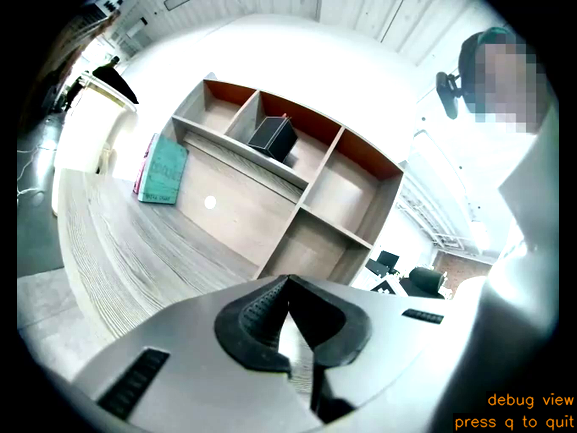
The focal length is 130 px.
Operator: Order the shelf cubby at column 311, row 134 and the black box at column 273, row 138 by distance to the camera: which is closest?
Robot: It's the black box.
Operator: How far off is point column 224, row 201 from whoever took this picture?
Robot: It's 461mm away.
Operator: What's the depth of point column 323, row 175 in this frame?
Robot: Its depth is about 455mm.
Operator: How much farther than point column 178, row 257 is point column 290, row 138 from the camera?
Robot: 83mm farther.
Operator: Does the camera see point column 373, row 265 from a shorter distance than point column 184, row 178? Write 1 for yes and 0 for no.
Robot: 0
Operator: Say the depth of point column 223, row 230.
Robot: Maybe 462mm.
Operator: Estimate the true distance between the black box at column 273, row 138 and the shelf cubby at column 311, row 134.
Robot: Best guess: 228mm.
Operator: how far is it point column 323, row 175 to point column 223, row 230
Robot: I'd say 436mm.
